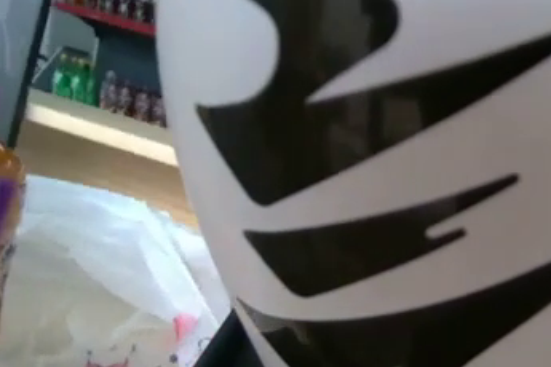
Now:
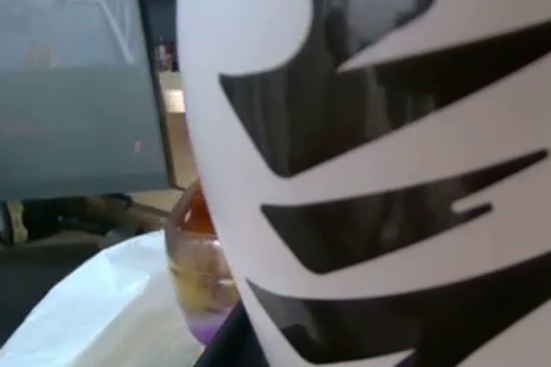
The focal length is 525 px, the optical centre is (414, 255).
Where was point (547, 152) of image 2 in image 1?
moved
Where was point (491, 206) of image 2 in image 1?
moved
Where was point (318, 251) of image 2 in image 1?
on the gripper
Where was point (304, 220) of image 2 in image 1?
on the gripper
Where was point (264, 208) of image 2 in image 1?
on the gripper
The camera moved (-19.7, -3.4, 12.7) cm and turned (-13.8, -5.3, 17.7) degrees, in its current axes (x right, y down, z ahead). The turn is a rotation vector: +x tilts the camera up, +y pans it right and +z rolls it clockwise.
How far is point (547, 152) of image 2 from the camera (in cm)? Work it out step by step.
Same point in image 1: it moved, so can't triangulate
Depth by eye ≈ 4.8 cm
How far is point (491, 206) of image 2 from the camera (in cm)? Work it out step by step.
Same point in image 1: it moved, so can't triangulate
Depth by eye ≈ 5.1 cm
